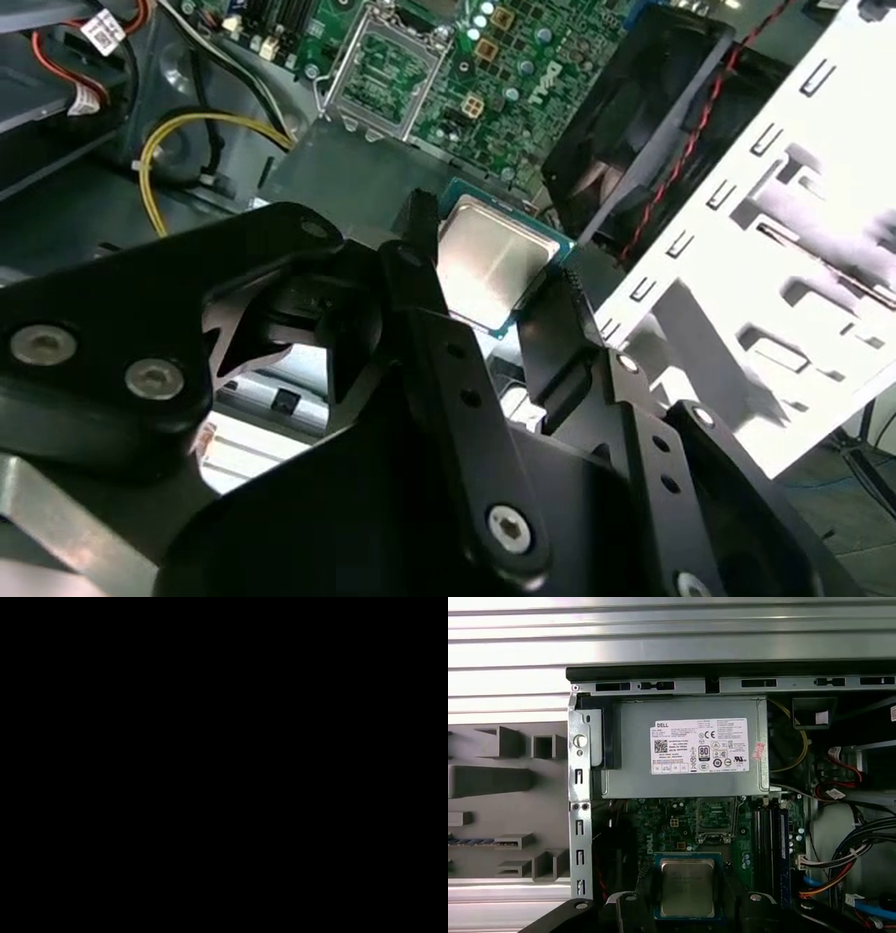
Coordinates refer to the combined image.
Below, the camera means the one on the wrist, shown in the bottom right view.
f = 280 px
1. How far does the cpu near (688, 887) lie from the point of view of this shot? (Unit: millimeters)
149
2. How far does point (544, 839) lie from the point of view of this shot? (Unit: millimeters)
371
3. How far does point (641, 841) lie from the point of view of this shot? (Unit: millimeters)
360
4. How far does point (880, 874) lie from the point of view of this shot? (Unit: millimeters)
372
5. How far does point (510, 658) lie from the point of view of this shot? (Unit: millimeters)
384
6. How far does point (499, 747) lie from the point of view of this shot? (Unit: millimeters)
335
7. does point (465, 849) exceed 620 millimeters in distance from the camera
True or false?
False.
